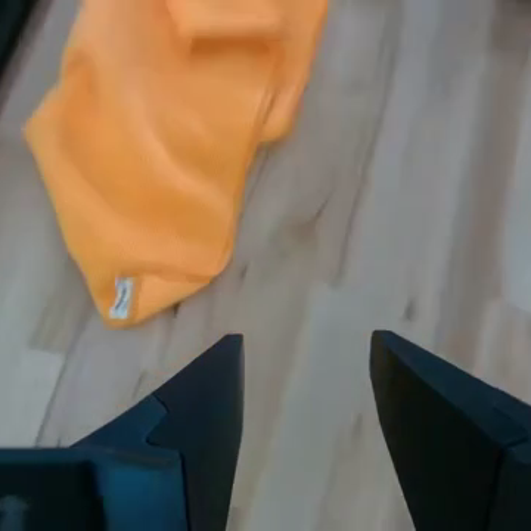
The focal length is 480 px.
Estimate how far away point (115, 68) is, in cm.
28.4
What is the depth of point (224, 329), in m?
0.30
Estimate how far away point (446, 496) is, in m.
0.07
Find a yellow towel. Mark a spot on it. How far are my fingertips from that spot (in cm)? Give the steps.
Where the fingertips would meet: at (305, 354), depth ≈ 11.0 cm
Yellow towel: at (176, 90), depth ≈ 30.5 cm
Ahead = object depth - fingertip depth = 30.5 - 11.0 = 19.5 cm
Right of the fingertips ≈ -6.4 cm
Down from the fingertips ≈ -13.4 cm
Straight-line distance = √(ahead² + right² + down²) = √(19.5² + (-6.4)² + (-13.4)²) = 24.5 cm
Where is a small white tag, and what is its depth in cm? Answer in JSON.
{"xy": [120, 307], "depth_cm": 27.9}
